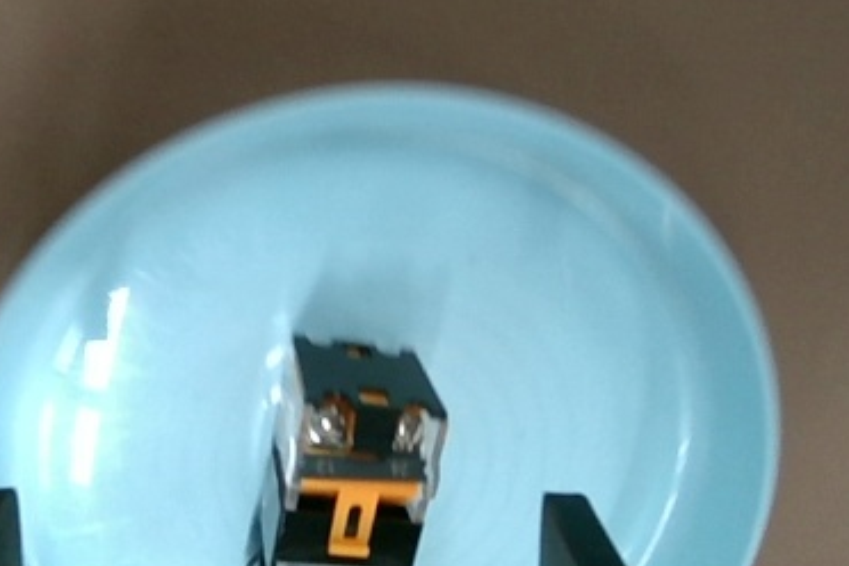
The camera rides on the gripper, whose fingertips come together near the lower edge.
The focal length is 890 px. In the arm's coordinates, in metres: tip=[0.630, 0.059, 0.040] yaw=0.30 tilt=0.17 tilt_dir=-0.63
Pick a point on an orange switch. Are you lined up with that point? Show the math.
Orange switch: at (350, 528)
Where the gripper would land: (281, 525)
Offset right in the picture ≈ 0.013 m
Offset up in the picture ≈ -0.002 m
Picture right, in the arm's axes = (cos(yaw), sin(yaw)) = (cos(0.30), sin(0.30)) = (0.955, 0.296)
Picture up, in the arm's axes = (-sin(yaw), cos(yaw)) = (-0.296, 0.955)
Move = offset right × picture right + offset up × picture up = 0.013 × (0.955, 0.296) + (-0.002) × (-0.296, 0.955) = (0.013, 0.002) m
Goal = tip + move = (0.630, 0.059) + (0.013, 0.002) = (0.643, 0.061) m
Length of the move = √(0.013² + 0.002²) = 0.013 m
Lined up (within 0.02 m)? 0.013 < 0.02, so yes
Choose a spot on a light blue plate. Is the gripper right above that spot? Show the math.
Light blue plate: at (560, 270)
Where the gripper would land: (281, 525)
Offset right in the picture ≈ 0.065 m
Offset up in the picture ≈ 0.040 m
Picture right, in the arm's axes = (cos(yaw), sin(yaw)) = (cos(0.30), sin(0.30)) = (0.955, 0.296)
Picture up, in the arm's axes = (-sin(yaw), cos(yaw)) = (-0.296, 0.955)
Move = offset right × picture right + offset up × picture up = 0.065 × (0.955, 0.296) + 0.040 × (-0.296, 0.955) = (0.050, 0.057) m
Goal = tip + move = (0.630, 0.059) + (0.050, 0.057) = (0.680, 0.116) m
Length of the move = √(0.050² + 0.057²) = 0.076 m
Lined up (within 0.02 m)? 0.076 ≥ 0.02, so no
